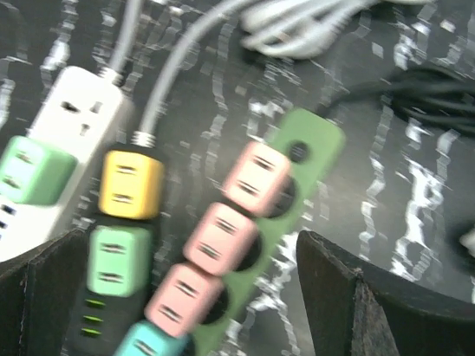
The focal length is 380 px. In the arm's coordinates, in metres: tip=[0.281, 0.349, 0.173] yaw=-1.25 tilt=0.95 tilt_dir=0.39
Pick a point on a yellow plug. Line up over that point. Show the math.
Yellow plug: pixel (133, 171)
Where the gripper would land: (206, 232)
Gap right in the image ≈ -0.046 m
Gap up in the image ≈ 0.039 m
Image right, in the arm's axes = (cos(yaw), sin(yaw)) = (cos(-1.25), sin(-1.25)) = (0.315, -0.949)
Image up, in the arm's axes = (-sin(yaw), cos(yaw)) = (0.949, 0.315)
Move = gap right × image right + gap up × image up = -0.046 × (0.315, -0.949) + 0.039 × (0.949, 0.315) = (0.023, 0.056) m
Target = tip + move = (0.281, 0.349) + (0.023, 0.056) = (0.304, 0.405) m
Length of the move = √(0.023² + 0.056²) = 0.061 m
Lined up before the move (within 0.02 m)? 0.061 ≥ 0.02, so no
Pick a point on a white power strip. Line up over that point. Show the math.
White power strip: pixel (87, 110)
Where the gripper would land: (206, 232)
Gap right in the image ≈ -0.094 m
Gap up in the image ≈ 0.091 m
Image right, in the arm's axes = (cos(yaw), sin(yaw)) = (cos(-1.25), sin(-1.25)) = (0.315, -0.949)
Image up, in the arm's axes = (-sin(yaw), cos(yaw)) = (0.949, 0.315)
Move = gap right × image right + gap up × image up = -0.094 × (0.315, -0.949) + 0.091 × (0.949, 0.315) = (0.057, 0.118) m
Target = tip + move = (0.281, 0.349) + (0.057, 0.118) = (0.338, 0.467) m
Length of the move = √(0.057² + 0.118²) = 0.131 m
Lined up before the move (within 0.02 m)? 0.131 ≥ 0.02, so no
